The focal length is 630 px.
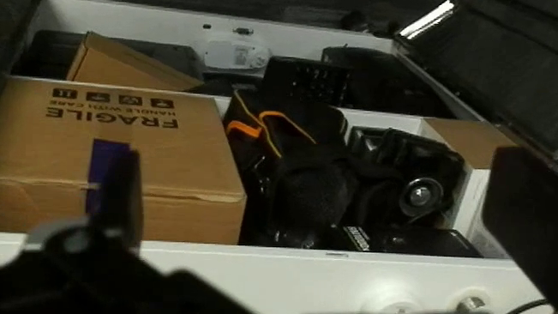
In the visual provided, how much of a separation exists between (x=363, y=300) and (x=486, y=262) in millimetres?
160

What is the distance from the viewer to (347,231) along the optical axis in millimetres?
972

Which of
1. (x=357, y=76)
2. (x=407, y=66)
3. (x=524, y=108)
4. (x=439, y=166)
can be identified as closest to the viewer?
(x=439, y=166)

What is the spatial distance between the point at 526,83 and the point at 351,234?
54.1 cm

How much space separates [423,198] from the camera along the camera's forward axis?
104.3 centimetres

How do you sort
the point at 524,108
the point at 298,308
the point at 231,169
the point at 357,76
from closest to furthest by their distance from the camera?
the point at 298,308
the point at 231,169
the point at 524,108
the point at 357,76

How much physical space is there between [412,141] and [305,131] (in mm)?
180

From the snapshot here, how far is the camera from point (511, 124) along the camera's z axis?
3.885ft

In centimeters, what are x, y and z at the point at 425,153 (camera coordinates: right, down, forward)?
(23.1, -0.5, 101.9)

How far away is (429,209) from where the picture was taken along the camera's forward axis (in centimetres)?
104.2

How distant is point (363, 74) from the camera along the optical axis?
4.647 feet

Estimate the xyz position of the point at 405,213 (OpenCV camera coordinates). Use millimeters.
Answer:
(203, 91, 1038)

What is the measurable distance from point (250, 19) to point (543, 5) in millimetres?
759

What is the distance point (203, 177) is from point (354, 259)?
22.6 centimetres

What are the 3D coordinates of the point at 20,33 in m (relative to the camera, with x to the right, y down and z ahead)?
(-0.470, -0.223, 1.096)

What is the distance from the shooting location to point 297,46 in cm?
166.9

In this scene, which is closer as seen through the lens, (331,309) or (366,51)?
(331,309)

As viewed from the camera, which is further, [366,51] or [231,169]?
[366,51]

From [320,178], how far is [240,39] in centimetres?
74.5

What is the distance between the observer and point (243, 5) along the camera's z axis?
1.780 m

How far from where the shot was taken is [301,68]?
1.328m

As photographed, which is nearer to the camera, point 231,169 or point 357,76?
point 231,169

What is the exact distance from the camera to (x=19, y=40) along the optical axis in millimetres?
1069
